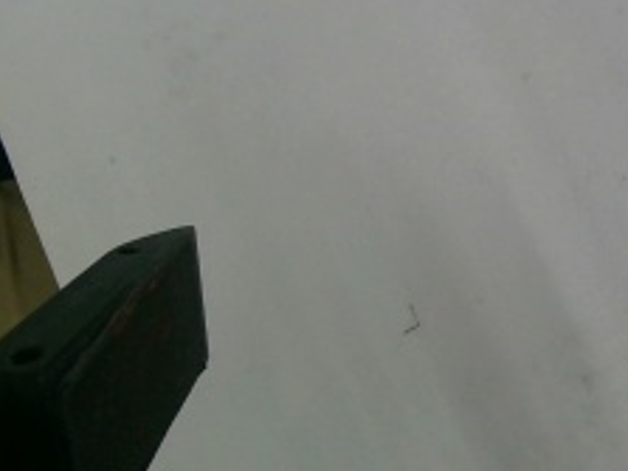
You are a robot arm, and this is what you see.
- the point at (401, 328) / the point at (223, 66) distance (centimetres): 10.4
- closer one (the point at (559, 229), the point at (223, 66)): point at (559, 229)
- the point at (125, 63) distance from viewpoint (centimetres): 21.8
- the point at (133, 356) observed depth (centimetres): 7.9
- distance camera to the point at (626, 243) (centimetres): 17.2
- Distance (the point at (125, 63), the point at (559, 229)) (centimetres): 15.4
